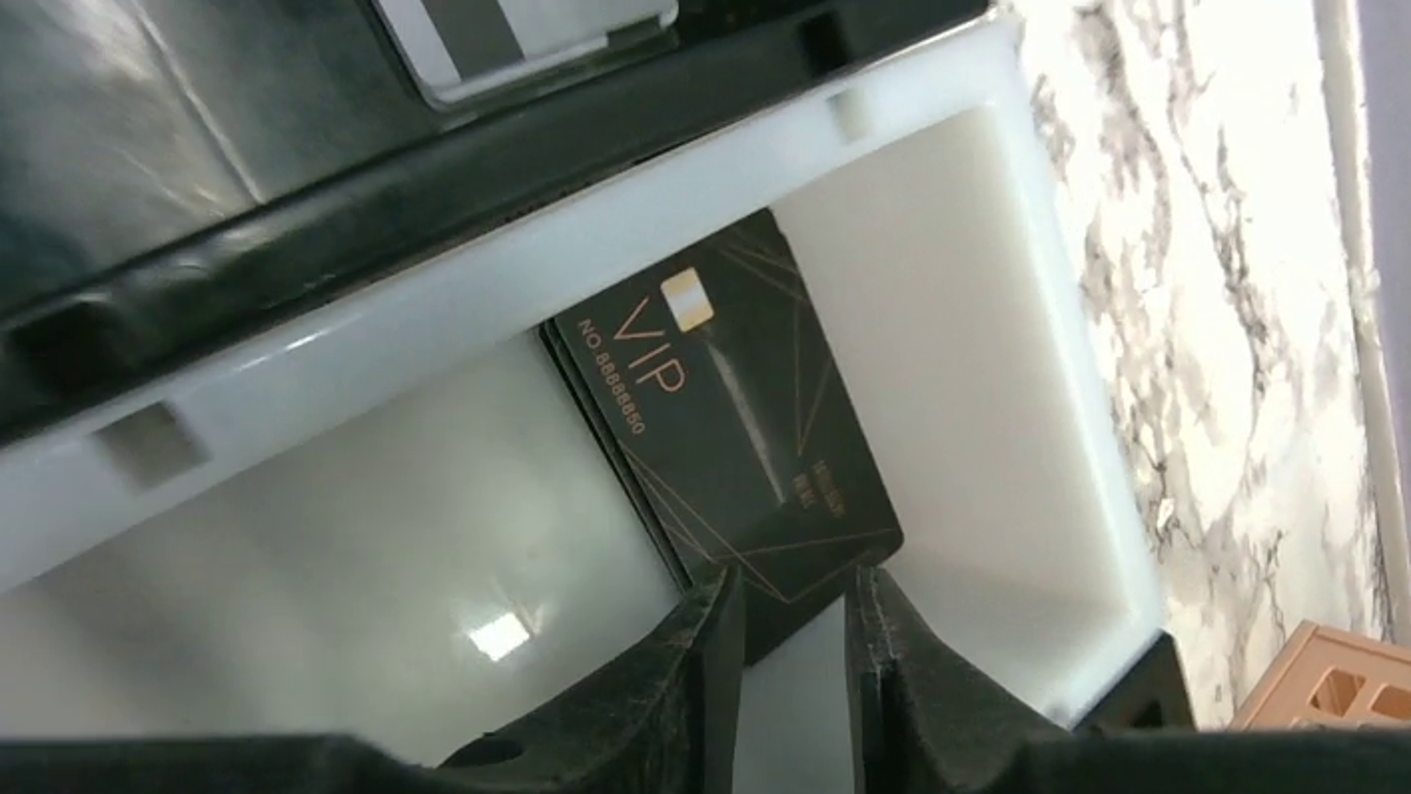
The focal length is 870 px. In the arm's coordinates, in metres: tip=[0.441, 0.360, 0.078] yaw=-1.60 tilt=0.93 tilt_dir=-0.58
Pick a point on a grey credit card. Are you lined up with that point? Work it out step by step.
Grey credit card: at (479, 38)
Spot straight below the gripper: (673, 537)
Offset right in the picture ≈ -0.037 m
Offset up in the picture ≈ 0.096 m
Picture right, in the arm's axes = (cos(yaw), sin(yaw)) = (cos(-1.60), sin(-1.60)) = (-0.029, -1.000)
Picture up, in the arm's axes = (-sin(yaw), cos(yaw)) = (1.000, -0.029)
Move = offset right · picture right + offset up · picture up = -0.037 · (-0.029, -1.000) + 0.096 · (1.000, -0.029) = (0.097, 0.034) m
Goal = tip + move = (0.441, 0.360) + (0.097, 0.034) = (0.538, 0.394) m
Distance to move = √(0.097² + 0.034²) = 0.103 m
Lined up (within 0.02 m)? 0.103 ≥ 0.02, so no
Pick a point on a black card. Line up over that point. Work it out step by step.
Black card: at (691, 350)
Spot straight below the gripper: (673, 537)
Offset right in the picture ≈ 0.004 m
Offset up in the picture ≈ 0.041 m
Picture right, in the arm's axes = (cos(yaw), sin(yaw)) = (cos(-1.60), sin(-1.60)) = (-0.029, -1.000)
Picture up, in the arm's axes = (-sin(yaw), cos(yaw)) = (1.000, -0.029)
Move = offset right · picture right + offset up · picture up = 0.004 · (-0.029, -1.000) + 0.041 · (1.000, -0.029) = (0.041, -0.005) m
Goal = tip + move = (0.441, 0.360) + (0.041, -0.005) = (0.482, 0.355) m
Distance to move = √(0.041² + (-0.005)²) = 0.041 m
Lined up already (within 0.02 m)? 0.041 ≥ 0.02, so no
